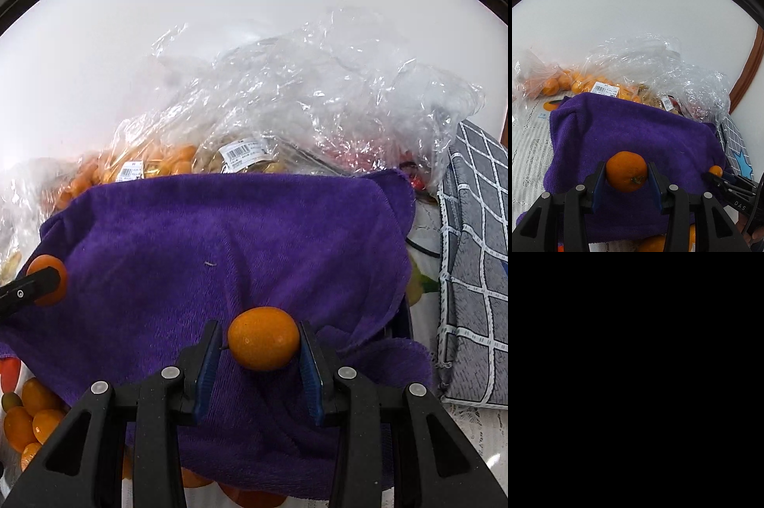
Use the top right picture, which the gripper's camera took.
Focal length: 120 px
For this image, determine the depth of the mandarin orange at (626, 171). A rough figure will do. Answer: 10 centimeters
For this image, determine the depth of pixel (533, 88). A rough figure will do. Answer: 15 centimeters
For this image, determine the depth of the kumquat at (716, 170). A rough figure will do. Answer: 18 centimeters
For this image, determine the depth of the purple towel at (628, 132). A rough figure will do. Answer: 21 centimeters
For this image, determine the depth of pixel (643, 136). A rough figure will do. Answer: 21 centimeters
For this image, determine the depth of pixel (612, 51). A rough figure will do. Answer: 25 centimeters
